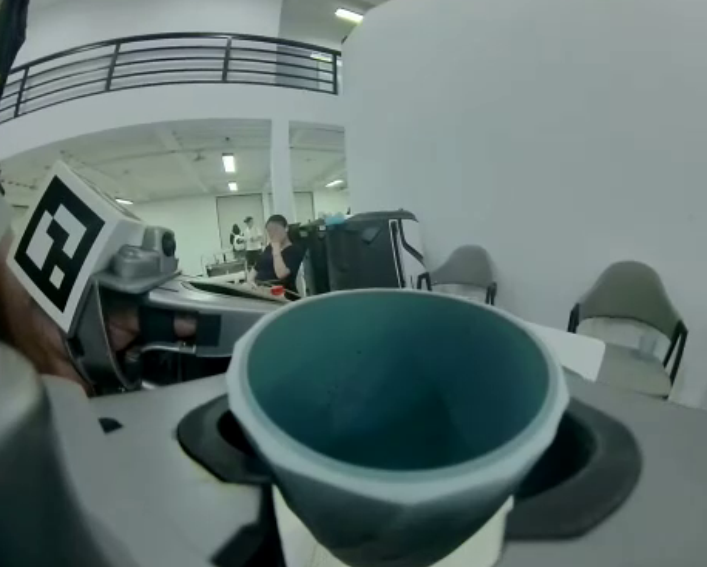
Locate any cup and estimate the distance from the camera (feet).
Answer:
(x=397, y=393), 0.3 feet
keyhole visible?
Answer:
no
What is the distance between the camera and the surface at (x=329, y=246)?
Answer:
5.6 feet
